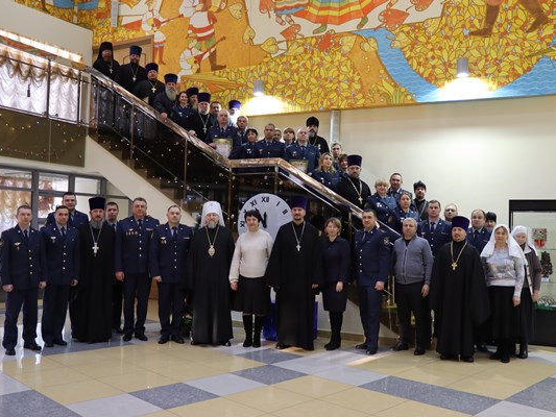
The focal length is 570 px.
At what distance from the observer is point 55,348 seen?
20.1 feet

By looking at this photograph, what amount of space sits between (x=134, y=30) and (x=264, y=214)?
823 centimetres

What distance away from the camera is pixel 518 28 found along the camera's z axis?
9071mm

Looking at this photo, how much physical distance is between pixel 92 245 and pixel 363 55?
20.2ft

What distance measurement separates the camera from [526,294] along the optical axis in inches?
248

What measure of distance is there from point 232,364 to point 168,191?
3352mm

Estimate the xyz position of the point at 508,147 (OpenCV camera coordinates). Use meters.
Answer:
(3.72, -0.98, 9.31)

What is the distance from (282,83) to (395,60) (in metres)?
2.31

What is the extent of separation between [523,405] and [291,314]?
2.61m

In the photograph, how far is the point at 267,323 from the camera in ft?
23.2

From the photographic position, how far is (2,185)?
9253mm

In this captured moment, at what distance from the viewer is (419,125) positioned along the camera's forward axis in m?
10.1

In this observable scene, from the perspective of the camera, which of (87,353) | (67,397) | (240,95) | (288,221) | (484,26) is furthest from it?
(240,95)

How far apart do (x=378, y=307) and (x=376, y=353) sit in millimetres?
506

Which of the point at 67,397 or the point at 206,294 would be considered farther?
the point at 206,294

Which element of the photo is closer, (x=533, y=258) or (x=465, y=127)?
(x=533, y=258)

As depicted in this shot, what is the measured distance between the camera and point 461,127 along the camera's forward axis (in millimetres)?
9700

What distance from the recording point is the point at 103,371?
5.20 m

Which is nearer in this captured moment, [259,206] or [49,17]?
[259,206]

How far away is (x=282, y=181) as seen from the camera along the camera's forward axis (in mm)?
7243

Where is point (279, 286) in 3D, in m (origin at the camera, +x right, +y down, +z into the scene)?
(0.01, 0.86, 6.37)

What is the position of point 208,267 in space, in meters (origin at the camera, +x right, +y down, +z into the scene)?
(-0.79, 0.67, 6.53)

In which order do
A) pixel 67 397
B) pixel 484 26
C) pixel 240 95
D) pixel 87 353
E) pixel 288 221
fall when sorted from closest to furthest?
pixel 67 397 → pixel 87 353 → pixel 288 221 → pixel 484 26 → pixel 240 95
